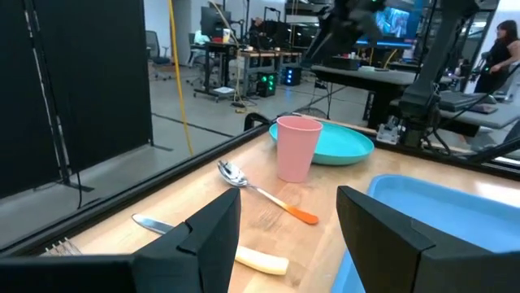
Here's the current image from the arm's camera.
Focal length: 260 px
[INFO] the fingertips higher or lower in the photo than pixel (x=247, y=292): higher
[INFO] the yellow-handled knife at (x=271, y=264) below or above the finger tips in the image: below
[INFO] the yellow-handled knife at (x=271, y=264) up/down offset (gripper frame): 16.5 centimetres down
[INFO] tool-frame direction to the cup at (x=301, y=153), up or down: down
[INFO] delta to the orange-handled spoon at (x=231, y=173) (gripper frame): 6.4 centimetres to the left / 14.1 centimetres down / 31.8 centimetres forward
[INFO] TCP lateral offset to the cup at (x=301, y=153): 5.7 centimetres to the right
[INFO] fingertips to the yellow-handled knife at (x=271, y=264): 21.2 centimetres
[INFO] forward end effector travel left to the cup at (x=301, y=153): 33.6 centimetres
